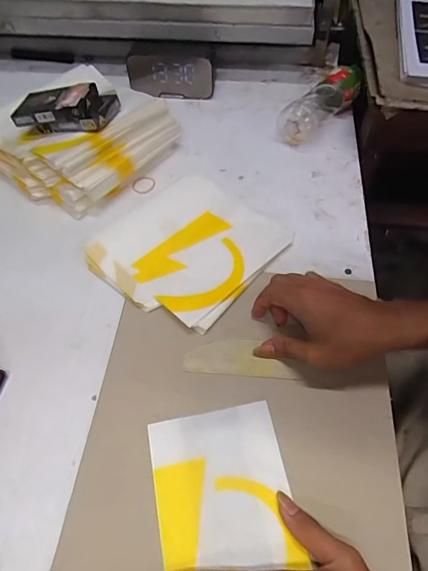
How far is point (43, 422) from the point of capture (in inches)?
15.31

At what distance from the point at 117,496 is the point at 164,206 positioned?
33.9 cm

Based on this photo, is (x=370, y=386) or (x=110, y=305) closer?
(x=370, y=386)

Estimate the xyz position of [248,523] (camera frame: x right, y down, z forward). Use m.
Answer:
(0.029, 0.201, 0.339)

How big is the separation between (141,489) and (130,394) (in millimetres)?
86

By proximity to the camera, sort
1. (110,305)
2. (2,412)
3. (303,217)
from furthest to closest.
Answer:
1. (303,217)
2. (110,305)
3. (2,412)

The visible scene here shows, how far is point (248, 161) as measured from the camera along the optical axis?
590 mm

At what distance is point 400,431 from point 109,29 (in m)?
0.760

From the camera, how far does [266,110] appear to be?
2.180 ft

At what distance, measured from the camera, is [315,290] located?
378 mm

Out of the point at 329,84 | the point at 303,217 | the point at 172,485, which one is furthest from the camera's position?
the point at 329,84

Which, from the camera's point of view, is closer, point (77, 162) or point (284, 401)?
point (284, 401)

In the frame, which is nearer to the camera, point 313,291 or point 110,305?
point 313,291

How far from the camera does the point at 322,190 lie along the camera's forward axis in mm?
554

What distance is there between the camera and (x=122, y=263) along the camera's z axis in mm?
478

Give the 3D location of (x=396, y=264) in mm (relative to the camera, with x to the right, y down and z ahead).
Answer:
(641, -75, 1401)

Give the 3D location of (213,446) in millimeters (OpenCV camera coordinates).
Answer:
(-1, 146, 363)

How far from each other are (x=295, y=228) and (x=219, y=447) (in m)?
0.282

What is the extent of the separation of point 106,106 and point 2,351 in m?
0.334

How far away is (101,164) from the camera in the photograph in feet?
1.661

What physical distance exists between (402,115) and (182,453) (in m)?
0.495

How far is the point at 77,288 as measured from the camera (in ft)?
1.547

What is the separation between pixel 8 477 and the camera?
0.365 metres
